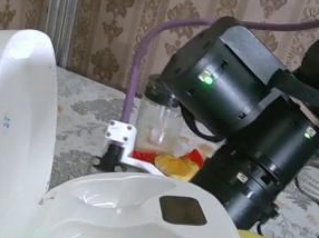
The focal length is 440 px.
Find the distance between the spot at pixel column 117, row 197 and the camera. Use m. It's roughly 0.092 m from the lens.
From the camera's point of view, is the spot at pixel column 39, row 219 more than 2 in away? yes
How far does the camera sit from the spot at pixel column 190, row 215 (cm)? Approximately 8.4 cm.
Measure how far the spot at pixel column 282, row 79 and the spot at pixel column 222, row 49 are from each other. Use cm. They're about 4.6 cm apart.
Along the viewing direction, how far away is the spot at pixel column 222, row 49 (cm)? About 28.9 cm from the camera.
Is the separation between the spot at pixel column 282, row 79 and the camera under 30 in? yes
